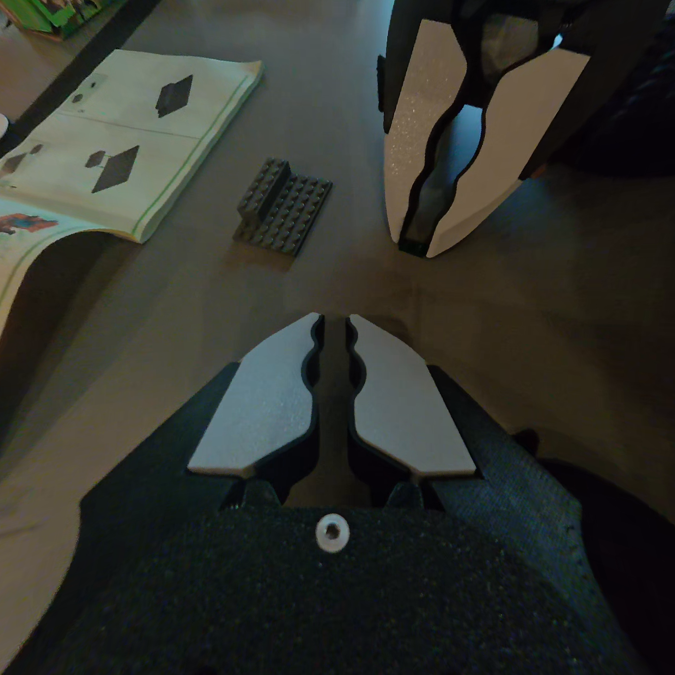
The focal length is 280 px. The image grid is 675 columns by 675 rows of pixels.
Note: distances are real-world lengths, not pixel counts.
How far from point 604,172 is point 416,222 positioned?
120 millimetres

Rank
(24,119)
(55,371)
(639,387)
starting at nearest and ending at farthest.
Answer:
(639,387) → (55,371) → (24,119)

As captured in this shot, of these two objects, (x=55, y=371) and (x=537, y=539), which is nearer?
(x=537, y=539)

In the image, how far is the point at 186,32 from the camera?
294 mm

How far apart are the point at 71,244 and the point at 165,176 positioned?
0.09m

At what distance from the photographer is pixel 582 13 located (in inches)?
3.93

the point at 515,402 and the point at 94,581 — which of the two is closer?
the point at 94,581

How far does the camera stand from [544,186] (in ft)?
0.60

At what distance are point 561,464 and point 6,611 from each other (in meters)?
0.27

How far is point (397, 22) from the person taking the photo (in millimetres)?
123

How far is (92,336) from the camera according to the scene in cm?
18.2

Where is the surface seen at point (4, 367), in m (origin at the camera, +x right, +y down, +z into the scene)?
(-0.213, 0.019, 0.181)

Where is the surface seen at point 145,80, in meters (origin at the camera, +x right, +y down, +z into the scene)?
(-0.181, -0.242, 0.268)

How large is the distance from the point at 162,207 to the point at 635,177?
314mm

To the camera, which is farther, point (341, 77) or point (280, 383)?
point (341, 77)

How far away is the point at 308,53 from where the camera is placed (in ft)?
0.85

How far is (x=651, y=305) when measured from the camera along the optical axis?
0.15 metres

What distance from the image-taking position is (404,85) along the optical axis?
0.13 meters

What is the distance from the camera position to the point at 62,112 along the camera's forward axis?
26.4 centimetres

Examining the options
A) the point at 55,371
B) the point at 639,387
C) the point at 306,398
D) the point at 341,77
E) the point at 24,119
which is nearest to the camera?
the point at 306,398

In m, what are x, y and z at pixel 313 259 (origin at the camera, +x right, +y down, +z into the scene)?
(-0.016, -0.050, 0.184)

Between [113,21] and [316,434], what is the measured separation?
1.698 ft

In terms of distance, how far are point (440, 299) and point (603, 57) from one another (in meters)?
0.11
